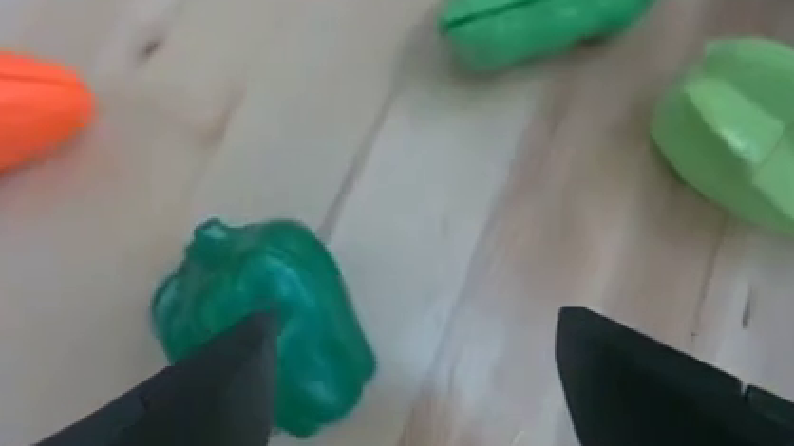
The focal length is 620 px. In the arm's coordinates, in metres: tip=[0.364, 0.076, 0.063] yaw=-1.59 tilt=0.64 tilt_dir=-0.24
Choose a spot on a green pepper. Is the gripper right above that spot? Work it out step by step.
Green pepper: pixel (257, 268)
Spot straight below the gripper: (372, 347)
Offset right in the picture: about -0.028 m
Offset up in the picture: about 0.016 m
Picture right, in the arm's axes = (cos(yaw), sin(yaw)) = (cos(-1.59), sin(-1.59)) = (-0.019, -1.000)
Picture up, in the arm's axes = (-sin(yaw), cos(yaw)) = (1.000, -0.019)
Move = offset right * picture right + offset up * picture up = -0.028 * (-0.019, -1.000) + 0.016 * (1.000, -0.019) = (0.017, 0.028) m
Target = tip + move = (0.364, 0.076) + (0.017, 0.028) = (0.381, 0.104) m
Length of the move = sqrt(0.017^2 + 0.028^2) = 0.033 m
Lined up (within 0.02 m)? 0.033 >= 0.02, so no
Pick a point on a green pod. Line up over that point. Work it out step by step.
Green pod: pixel (532, 6)
Spot straight below the gripper: (372, 347)
Offset right in the picture: about 0.050 m
Offset up in the picture: about 0.103 m
Picture right, in the arm's axes = (cos(yaw), sin(yaw)) = (cos(-1.59), sin(-1.59)) = (-0.019, -1.000)
Picture up, in the arm's axes = (-sin(yaw), cos(yaw)) = (1.000, -0.019)
Move = offset right * picture right + offset up * picture up = 0.050 * (-0.019, -1.000) + 0.103 * (1.000, -0.019) = (0.102, -0.052) m
Target = tip + move = (0.364, 0.076) + (0.102, -0.052) = (0.466, 0.024) m
Length of the move = sqrt(0.102^2 + (-0.052)^2) = 0.114 m
Lined up before the move (within 0.02 m)? 0.114 >= 0.02, so no
